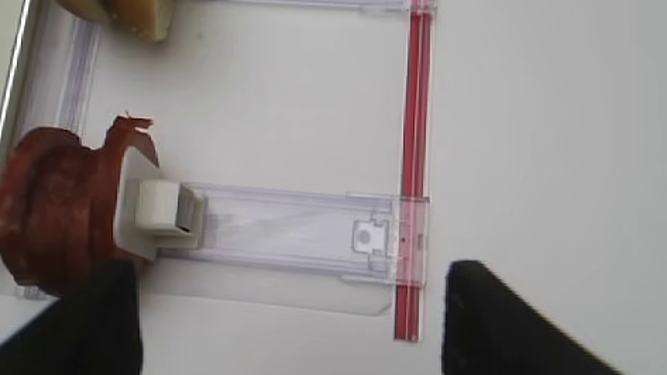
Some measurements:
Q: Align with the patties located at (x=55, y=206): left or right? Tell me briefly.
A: Left!
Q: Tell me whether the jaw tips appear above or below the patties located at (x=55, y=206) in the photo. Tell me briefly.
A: In the photo, the jaw tips are below the patties located at (x=55, y=206).
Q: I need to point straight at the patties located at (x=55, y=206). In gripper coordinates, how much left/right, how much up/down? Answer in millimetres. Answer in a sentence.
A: Move the gripper 89 millimeters left and 51 millimeters down.
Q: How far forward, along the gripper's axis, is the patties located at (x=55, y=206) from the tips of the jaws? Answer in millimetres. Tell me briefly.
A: Looks like 133 millimeters.
